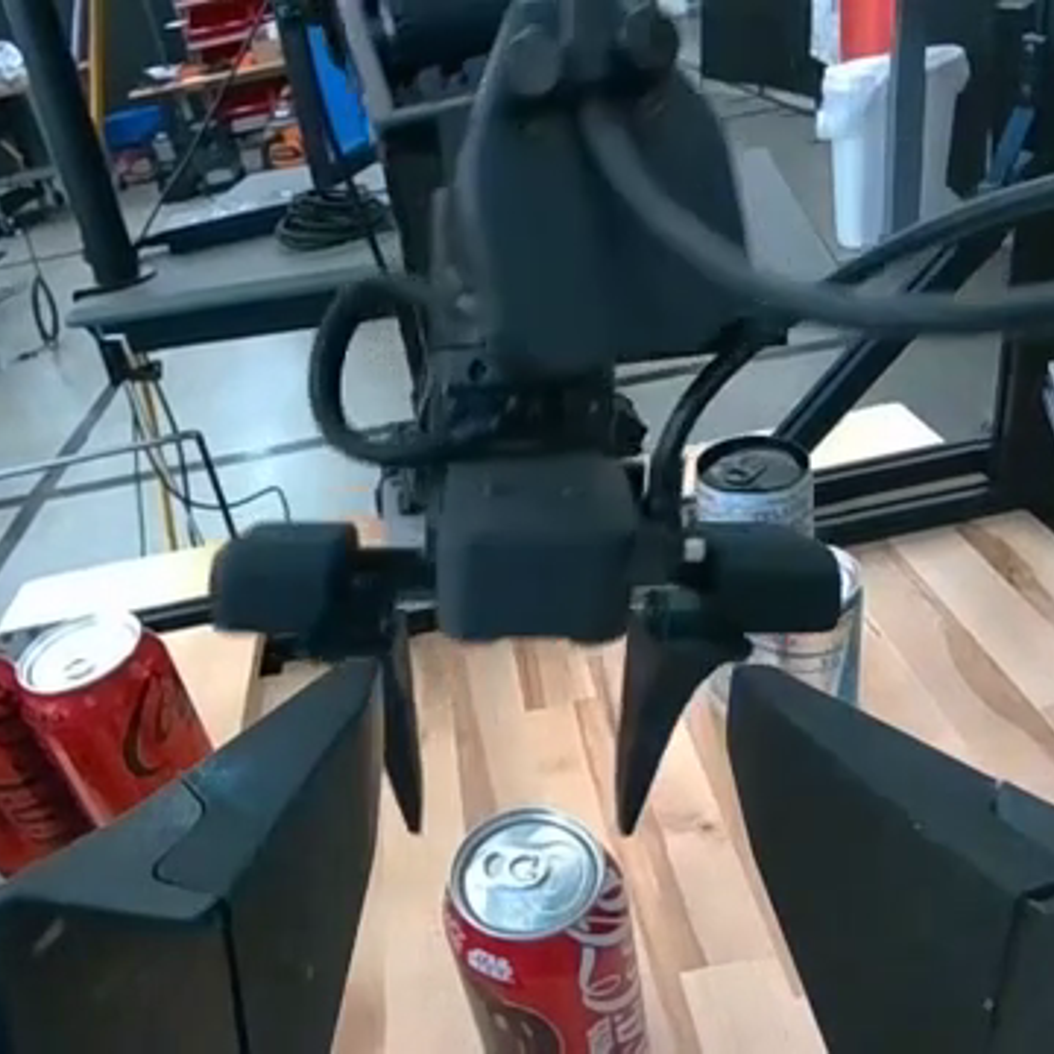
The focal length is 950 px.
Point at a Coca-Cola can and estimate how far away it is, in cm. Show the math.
Pixel: (537, 912)
Opposite edges: (452, 950), (631, 922)
Span in the image = sqrt((631 - 452)**2 + (950 - 922)**2) = 181 px
Actual span ~ 6.1 cm
Distance = focal length * actual span / span in the image = 950 * 6.1 / 181 = 32.0 cm
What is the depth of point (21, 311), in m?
4.850
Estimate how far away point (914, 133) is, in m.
3.107
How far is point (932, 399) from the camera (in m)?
2.630
